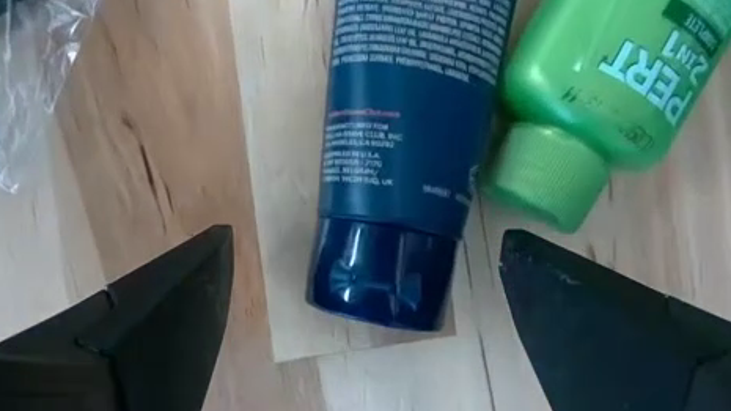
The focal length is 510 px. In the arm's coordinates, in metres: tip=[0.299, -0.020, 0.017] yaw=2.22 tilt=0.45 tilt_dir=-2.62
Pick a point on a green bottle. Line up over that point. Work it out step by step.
Green bottle: at (648, 33)
Spot straight below the gripper: (369, 260)
Error right in the picture ≈ 0.050 m
Error up in the picture ≈ 0.043 m
Picture right, in the arm's axes = (cos(yaw), sin(yaw)) = (cos(2.22), sin(2.22)) = (-0.605, 0.797)
Picture up, in the arm's axes = (-sin(yaw), cos(yaw)) = (-0.797, -0.605)
Move = error right × picture right + error up × picture up = 0.050 × (-0.605, 0.797) + 0.043 × (-0.797, -0.605) = (-0.065, 0.014) m
Goal = tip + move = (0.299, -0.020) + (-0.065, 0.014) = (0.234, -0.006) m
Distance to move = √((-0.065)² + 0.014²) = 0.066 m
Lined up before moving (within 0.02 m)? 0.066 ≥ 0.02, so no
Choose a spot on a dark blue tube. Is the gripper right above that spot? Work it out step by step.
Dark blue tube: at (414, 120)
Spot straight below the gripper: (369, 260)
Error right in the picture ≈ 0.006 m
Error up in the picture ≈ 0.027 m
Picture right, in the arm's axes = (cos(yaw), sin(yaw)) = (cos(2.22), sin(2.22)) = (-0.605, 0.797)
Picture up, in the arm's axes = (-sin(yaw), cos(yaw)) = (-0.797, -0.605)
Move = error right × picture right + error up × picture up = 0.006 × (-0.605, 0.797) + 0.027 × (-0.797, -0.605) = (-0.025, -0.012) m
Goal = tip + move = (0.299, -0.020) + (-0.025, -0.012) = (0.274, -0.032) m
Distance to move = √((-0.025)² + (-0.012)²) = 0.028 m
Lined up (within 0.02 m)? 0.028 ≥ 0.02, so no
